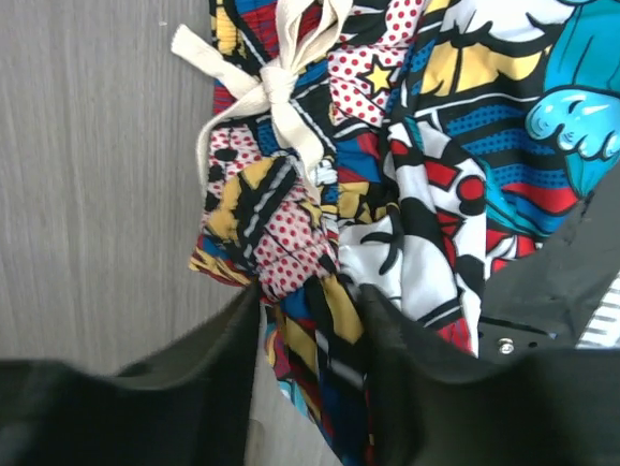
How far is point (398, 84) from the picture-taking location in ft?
0.690

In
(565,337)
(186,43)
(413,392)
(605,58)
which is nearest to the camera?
(413,392)

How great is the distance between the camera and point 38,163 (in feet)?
0.855

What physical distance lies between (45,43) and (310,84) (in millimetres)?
149

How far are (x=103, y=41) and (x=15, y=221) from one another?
133mm

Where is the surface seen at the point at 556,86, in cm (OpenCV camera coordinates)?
(10.8, -6.4, 18.1)

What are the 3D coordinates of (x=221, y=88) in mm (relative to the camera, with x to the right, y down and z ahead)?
(-47, -77, 228)

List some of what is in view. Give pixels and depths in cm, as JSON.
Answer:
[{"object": "shorts", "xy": [430, 139], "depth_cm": 20.8}, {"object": "white drawstring bow", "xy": [275, 85], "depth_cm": 20.6}]

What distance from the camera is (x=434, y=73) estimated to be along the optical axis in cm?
20.2

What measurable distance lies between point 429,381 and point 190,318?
26.3cm

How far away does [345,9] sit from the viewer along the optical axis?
7.54 inches

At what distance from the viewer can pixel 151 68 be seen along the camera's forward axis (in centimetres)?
23.5

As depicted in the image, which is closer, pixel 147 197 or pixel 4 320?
pixel 147 197

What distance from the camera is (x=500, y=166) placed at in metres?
0.206

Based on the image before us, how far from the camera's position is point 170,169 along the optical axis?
258mm

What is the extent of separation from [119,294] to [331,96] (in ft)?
0.657

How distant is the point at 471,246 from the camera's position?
0.187 meters

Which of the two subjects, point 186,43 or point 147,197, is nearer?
point 186,43
